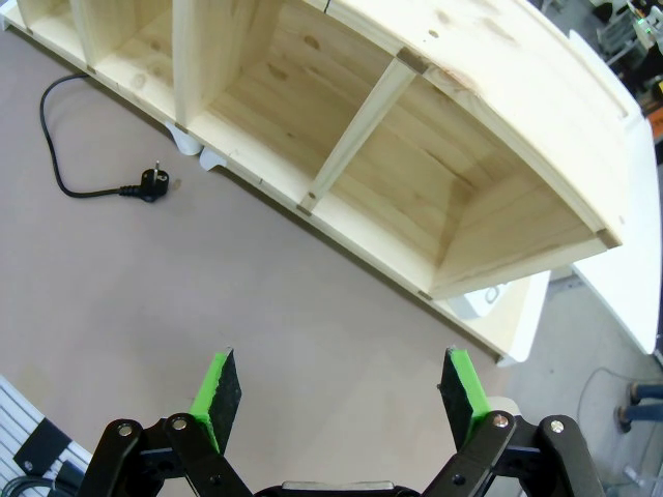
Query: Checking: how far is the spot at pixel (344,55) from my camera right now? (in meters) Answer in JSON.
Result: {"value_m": 0.434}
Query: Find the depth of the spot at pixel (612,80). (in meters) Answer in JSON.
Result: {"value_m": 1.165}
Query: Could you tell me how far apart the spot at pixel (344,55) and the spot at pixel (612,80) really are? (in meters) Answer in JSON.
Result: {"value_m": 1.467}
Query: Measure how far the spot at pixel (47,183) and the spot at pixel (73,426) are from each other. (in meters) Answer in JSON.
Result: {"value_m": 0.319}
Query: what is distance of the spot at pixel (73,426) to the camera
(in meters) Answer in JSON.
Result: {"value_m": 0.342}
